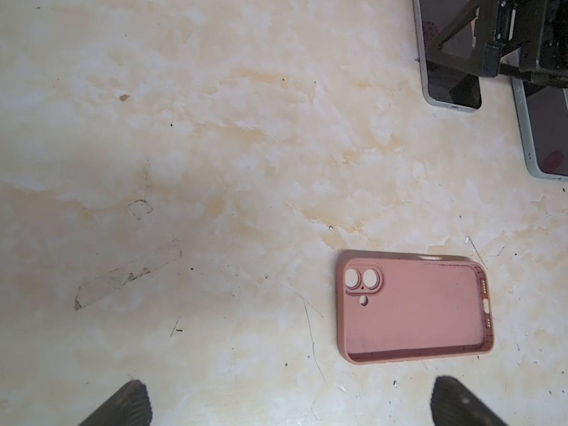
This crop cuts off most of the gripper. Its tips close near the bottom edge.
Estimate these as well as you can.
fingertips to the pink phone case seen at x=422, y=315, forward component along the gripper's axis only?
14 cm
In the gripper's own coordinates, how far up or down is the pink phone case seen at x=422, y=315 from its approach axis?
Down: 10 cm
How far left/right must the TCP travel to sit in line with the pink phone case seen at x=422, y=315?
Right: 12 cm
